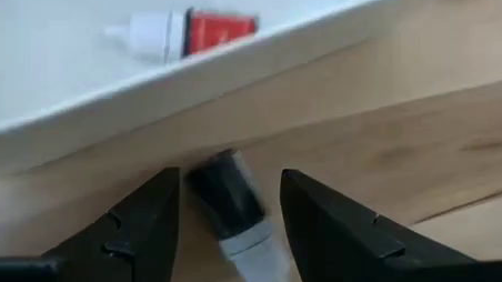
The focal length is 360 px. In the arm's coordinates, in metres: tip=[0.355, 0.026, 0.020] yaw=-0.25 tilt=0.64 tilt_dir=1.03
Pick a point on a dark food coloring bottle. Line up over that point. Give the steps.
Dark food coloring bottle: at (231, 212)
Going straight down, the gripper lands at: (236, 187)
Offset right in the picture ≈ -0.002 m
Offset up in the picture ≈ -0.008 m
Picture right, in the arm's axes = (cos(yaw), sin(yaw)) = (cos(-0.25), sin(-0.25)) = (0.969, -0.247)
Picture up, in the arm's axes = (-sin(yaw), cos(yaw)) = (0.247, 0.969)
Move = offset right · picture right + offset up · picture up = -0.002 · (0.969, -0.247) + (-0.008) · (0.247, 0.969) = (-0.004, -0.007) m
New position = tip + move = (0.355, 0.026) + (-0.004, -0.007) = (0.351, 0.019) m
Distance to move = √((-0.004)² + (-0.007)²) = 0.008 m
Lined up before the move (within 0.02 m)? 0.008 < 0.02, so yes
